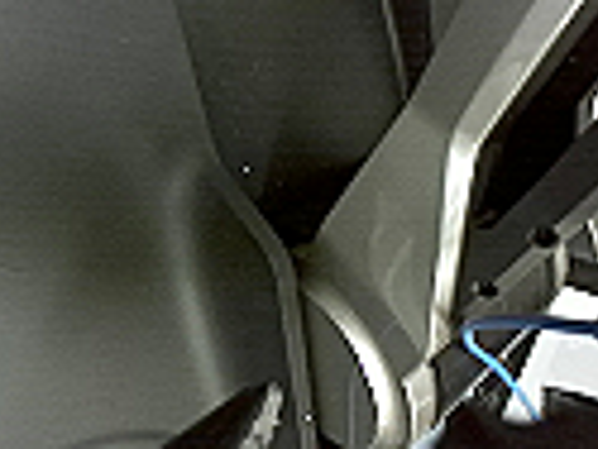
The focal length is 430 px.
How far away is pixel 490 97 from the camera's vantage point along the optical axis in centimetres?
14.0

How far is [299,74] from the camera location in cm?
28.4

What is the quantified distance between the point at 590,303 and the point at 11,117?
97.9cm

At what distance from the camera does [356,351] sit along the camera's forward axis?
0.194 m

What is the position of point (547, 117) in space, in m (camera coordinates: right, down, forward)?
(0.123, -0.053, 0.205)

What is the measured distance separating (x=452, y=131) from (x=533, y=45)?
0.119 ft

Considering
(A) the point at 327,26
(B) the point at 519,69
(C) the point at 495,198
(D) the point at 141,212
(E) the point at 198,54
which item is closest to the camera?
(B) the point at 519,69

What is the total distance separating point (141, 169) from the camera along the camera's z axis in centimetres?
20.2

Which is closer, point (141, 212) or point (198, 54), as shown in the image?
point (141, 212)

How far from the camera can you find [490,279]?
0.521 feet

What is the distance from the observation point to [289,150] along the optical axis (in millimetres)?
285

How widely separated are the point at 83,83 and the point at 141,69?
0.083ft

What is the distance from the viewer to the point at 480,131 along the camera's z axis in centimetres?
14.8

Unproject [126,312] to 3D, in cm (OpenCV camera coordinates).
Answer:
(-8.0, 4.1, 20.4)

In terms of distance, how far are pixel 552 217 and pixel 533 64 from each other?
1.98 inches

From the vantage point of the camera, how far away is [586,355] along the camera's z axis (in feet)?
2.607

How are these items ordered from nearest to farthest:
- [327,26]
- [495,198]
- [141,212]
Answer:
[495,198]
[141,212]
[327,26]

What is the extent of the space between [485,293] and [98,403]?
178mm

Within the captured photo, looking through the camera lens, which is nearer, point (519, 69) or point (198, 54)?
point (519, 69)

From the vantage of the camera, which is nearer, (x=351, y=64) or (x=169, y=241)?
(x=169, y=241)

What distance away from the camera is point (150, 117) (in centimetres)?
20.2

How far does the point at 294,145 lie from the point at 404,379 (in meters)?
0.165

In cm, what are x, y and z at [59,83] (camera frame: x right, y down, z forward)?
(-9.6, -5.7, 17.9)
